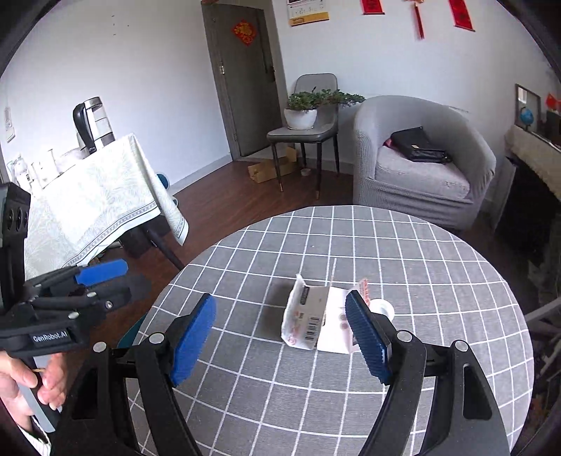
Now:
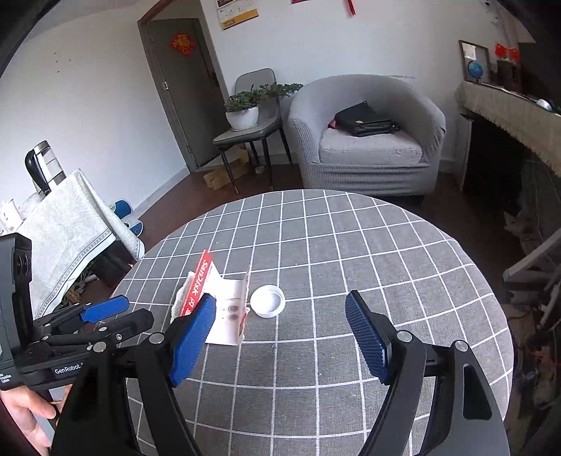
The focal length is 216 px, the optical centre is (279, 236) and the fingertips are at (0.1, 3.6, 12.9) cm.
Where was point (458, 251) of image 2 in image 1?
[509, 292]
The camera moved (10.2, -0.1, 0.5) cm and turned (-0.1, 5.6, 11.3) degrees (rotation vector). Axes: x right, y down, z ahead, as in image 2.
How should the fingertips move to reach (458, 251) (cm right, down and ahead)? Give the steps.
Match in image 1: (509, 292)
Lens distortion: too large to triangulate
Estimated depth ≈ 17.4 cm
Right of the camera ≈ 19.4 cm
Down from the camera ≈ 1.6 cm
From the fingertips = (right, down, depth) - fingertips = (19.4, 1.6, 17.4) - (0.1, 3.6, 12.9) = (19.3, -2.0, 4.5) cm
Between the fingers? no
